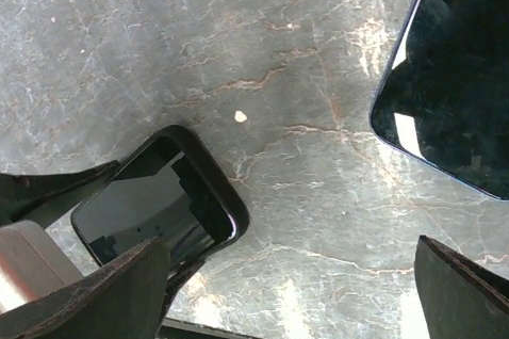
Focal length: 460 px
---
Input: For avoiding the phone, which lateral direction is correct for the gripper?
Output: right
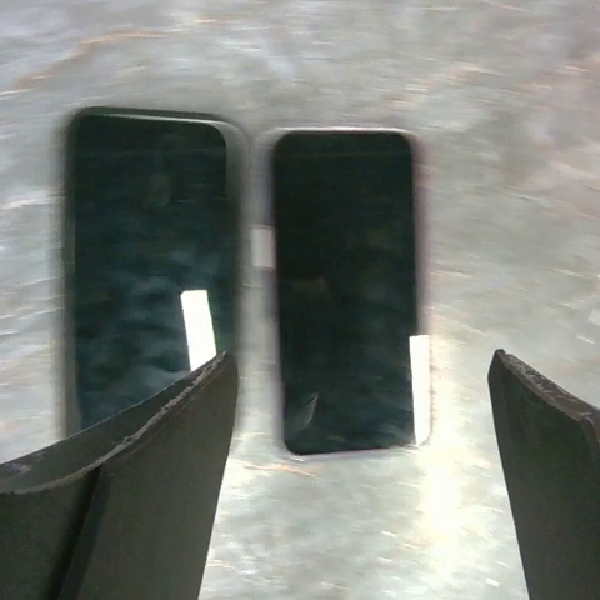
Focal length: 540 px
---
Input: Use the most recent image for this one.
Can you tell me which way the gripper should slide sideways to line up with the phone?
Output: left
